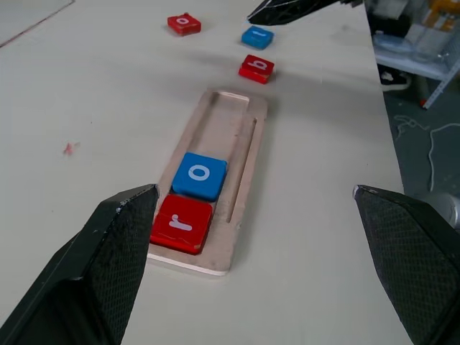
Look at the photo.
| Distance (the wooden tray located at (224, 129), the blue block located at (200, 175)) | 5.9 centimetres |
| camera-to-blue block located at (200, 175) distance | 18.9 centimetres |
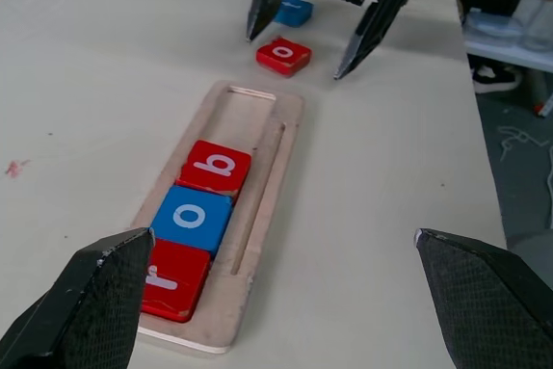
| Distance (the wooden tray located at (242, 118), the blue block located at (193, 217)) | 8.6 centimetres |
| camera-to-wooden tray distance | 22.7 centimetres |
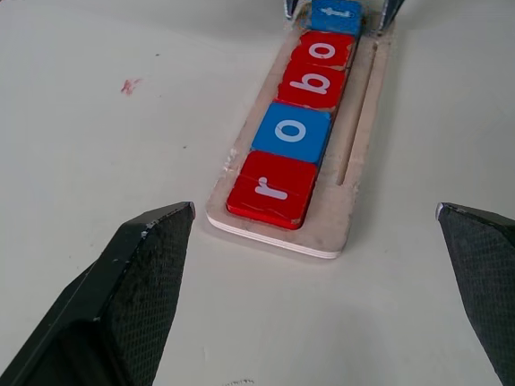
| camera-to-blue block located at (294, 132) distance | 16.0 centimetres |
